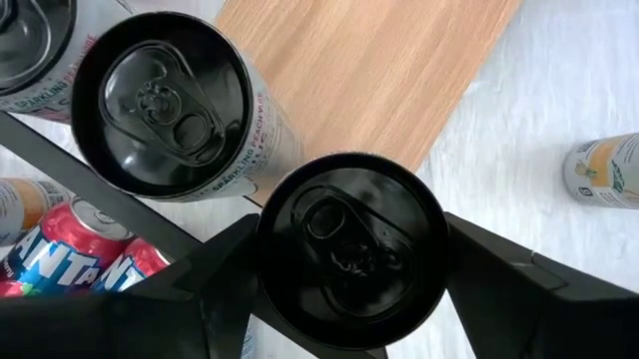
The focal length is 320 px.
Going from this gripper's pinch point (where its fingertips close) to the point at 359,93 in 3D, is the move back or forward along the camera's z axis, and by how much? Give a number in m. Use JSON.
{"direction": "forward", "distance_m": 0.131}

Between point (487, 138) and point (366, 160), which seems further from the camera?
point (487, 138)

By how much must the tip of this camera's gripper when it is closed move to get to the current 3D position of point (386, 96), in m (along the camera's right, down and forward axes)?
(0.040, -0.079, 0.131)

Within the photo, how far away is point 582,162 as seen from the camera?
258mm

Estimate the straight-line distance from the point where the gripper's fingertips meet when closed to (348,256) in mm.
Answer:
12

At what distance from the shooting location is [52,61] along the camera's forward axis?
99mm

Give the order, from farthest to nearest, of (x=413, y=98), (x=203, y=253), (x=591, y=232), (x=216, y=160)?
1. (x=591, y=232)
2. (x=413, y=98)
3. (x=216, y=160)
4. (x=203, y=253)

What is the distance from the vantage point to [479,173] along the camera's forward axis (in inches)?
11.15

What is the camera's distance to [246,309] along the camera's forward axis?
0.089 metres

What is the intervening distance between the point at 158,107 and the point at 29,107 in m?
0.049

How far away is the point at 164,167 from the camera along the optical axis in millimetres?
98

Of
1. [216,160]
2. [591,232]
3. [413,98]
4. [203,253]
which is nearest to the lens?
[203,253]

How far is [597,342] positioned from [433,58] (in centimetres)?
22.7

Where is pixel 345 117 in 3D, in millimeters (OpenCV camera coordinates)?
(20, -45, 241)

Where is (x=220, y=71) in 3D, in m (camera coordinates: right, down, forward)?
(-0.030, -0.032, 0.097)

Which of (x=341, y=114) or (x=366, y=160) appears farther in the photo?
(x=341, y=114)

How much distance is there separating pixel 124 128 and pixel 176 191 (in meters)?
0.026

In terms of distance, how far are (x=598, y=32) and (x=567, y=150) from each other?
4.18 inches

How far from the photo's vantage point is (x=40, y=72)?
10.0 cm

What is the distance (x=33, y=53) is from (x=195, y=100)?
5.4 centimetres

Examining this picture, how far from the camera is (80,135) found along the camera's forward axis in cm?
9.4

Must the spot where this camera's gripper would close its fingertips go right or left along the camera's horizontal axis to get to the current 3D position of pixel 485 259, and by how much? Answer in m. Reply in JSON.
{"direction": "right", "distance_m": 0.028}

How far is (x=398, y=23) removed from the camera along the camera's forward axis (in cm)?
24.0

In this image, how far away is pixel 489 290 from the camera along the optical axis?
0.243 feet

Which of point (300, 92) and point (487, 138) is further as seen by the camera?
point (487, 138)

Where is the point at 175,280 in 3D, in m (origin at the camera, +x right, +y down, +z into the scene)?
(-0.029, 0.021, 0.064)

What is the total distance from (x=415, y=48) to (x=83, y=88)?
21.5cm
